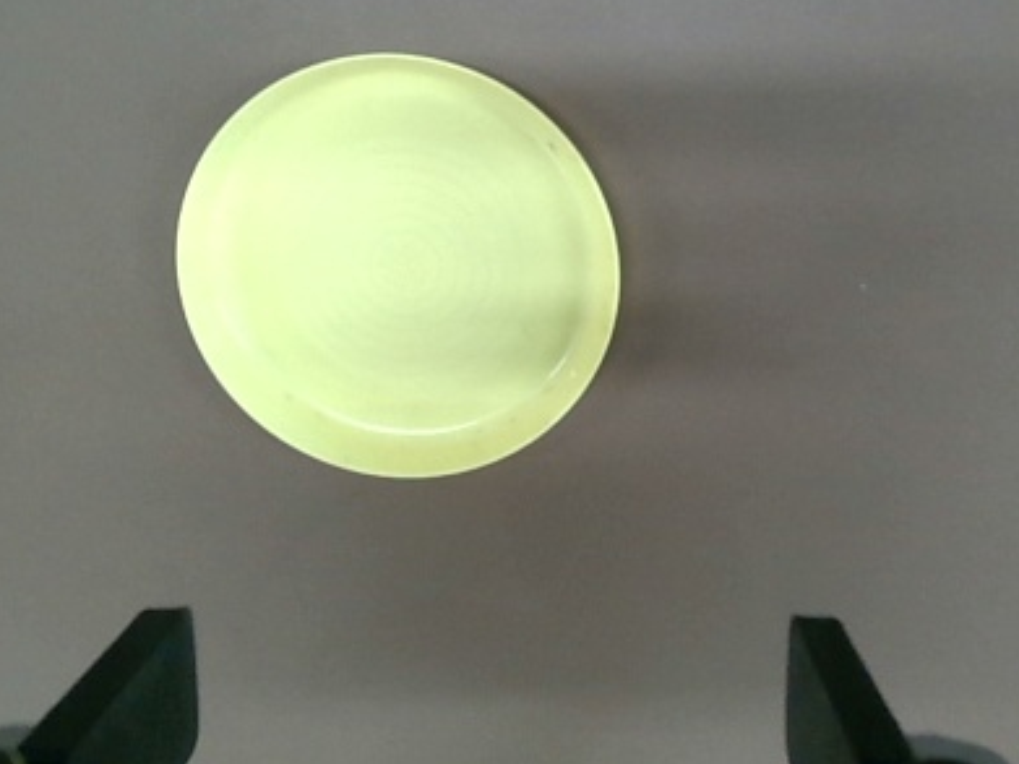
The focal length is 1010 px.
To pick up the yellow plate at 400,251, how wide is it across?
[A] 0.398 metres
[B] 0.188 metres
B
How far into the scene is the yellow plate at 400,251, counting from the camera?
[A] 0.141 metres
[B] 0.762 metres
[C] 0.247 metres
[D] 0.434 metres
D
